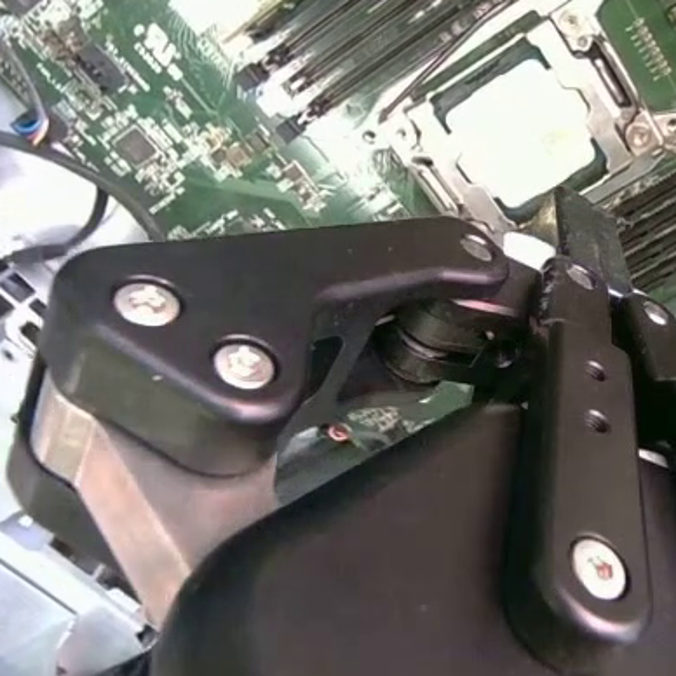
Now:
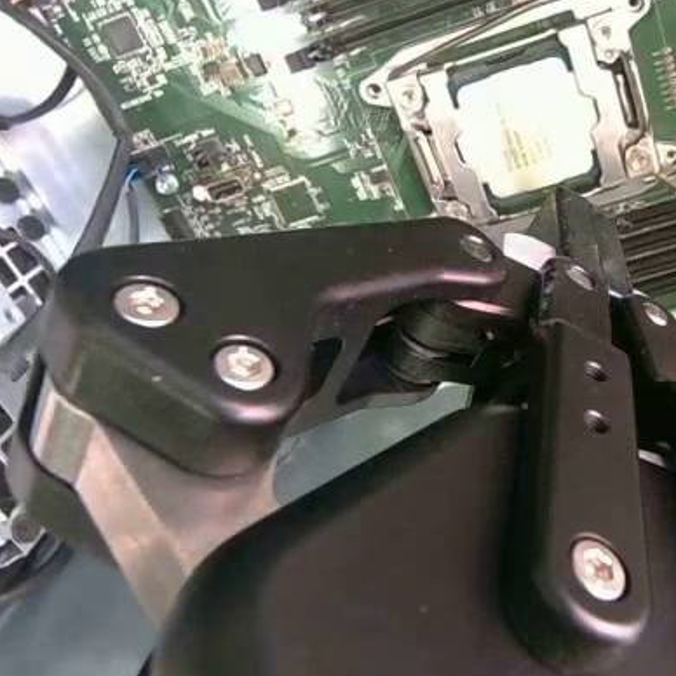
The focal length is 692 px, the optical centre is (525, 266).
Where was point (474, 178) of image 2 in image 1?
[484, 195]
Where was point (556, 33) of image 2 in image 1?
[525, 36]
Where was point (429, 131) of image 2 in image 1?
[430, 161]
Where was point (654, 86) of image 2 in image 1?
[636, 60]
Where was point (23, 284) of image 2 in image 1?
hidden
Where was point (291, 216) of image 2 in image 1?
hidden
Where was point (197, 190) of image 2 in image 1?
hidden
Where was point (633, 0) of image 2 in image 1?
out of view
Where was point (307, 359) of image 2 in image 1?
on the gripper
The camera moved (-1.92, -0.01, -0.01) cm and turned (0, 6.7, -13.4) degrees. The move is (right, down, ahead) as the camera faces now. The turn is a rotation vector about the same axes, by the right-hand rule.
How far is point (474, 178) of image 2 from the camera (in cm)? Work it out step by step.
Same point in image 1: (484, 195)
Lens distortion: small
Without the rotation = (484, 195) rotated by (0, -6.7, 13.4) degrees = (421, 177)
Parallax in x = 421 − 474 = -53 px
Pixels from centre = 421 − 525 = -104 px
Depth = (focal length × move right − pixels from centre × move ahead) ÷ parallax = (692 × (-1.92) − (-104) × (-0.01)) ÷ (-53) = (-1328.64 − 1.04) ÷ (-53) = -1329.68 ÷ (-53) = 25.1 cm
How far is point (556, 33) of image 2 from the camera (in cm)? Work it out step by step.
Same point in image 1: (525, 36)
Lens distortion: small
Without the rotation = (525, 36) rotated by (0, -6.7, 13.4) degrees = (498, 32)
Parallax in x = 498 − 556 = -58 px
Pixels from centre = 498 − 525 = -27 px
Depth = (focal length × move right − pixels from centre × move ahead) ÷ parallax = (692 × (-1.92) − (-27) × (-0.01)) ÷ (-58) = (-1328.64 − 0.27) ÷ (-58) = -1328.91 ÷ (-58) = 22.9 cm
